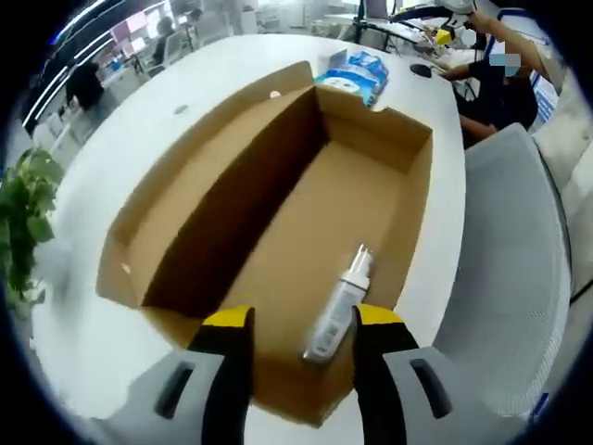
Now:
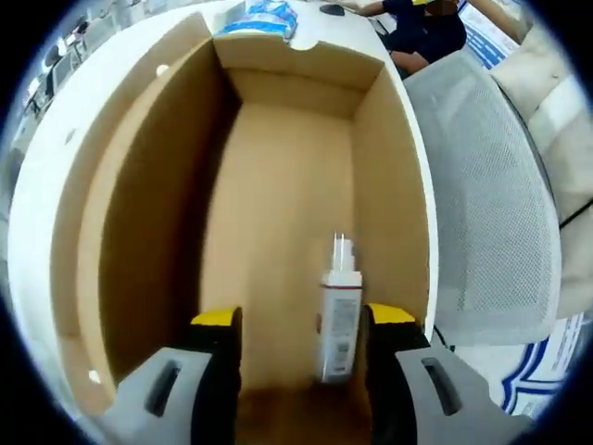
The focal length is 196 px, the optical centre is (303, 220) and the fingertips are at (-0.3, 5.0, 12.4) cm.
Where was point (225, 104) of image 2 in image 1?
[315, 138]
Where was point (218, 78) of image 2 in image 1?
[312, 116]
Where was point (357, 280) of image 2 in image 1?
[365, 284]
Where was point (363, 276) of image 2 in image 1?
[370, 283]
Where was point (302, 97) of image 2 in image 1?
[370, 148]
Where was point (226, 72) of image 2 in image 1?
[321, 114]
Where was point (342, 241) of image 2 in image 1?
[364, 253]
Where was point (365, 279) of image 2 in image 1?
[371, 285]
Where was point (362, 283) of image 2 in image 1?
[368, 287]
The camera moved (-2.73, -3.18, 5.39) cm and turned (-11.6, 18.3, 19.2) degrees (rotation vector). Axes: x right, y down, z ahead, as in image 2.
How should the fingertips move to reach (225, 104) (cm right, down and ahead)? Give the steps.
In image 1: (315, 138)
Lens distortion: too large to triangulate
Depth: about 16.6 cm
Right of the camera: about -8.1 cm
Down from the camera: about -12.1 cm
From the fingertips = (right, down, depth) - fingertips = (-8.1, -12.1, 16.6) - (-0.3, 5.0, 12.4) = (-7.8, -17.1, 4.2) cm
Between the fingers? no
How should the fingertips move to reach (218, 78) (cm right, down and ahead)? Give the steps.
In image 1: (312, 116)
Lens distortion: too large to triangulate
Depth: about 13.3 cm
Right of the camera: about -7.9 cm
Down from the camera: about -13.2 cm
From the fingertips = (right, down, depth) - fingertips = (-7.9, -13.2, 13.3) - (-0.3, 5.0, 12.4) = (-7.6, -18.2, 0.9) cm
Between the fingers? no
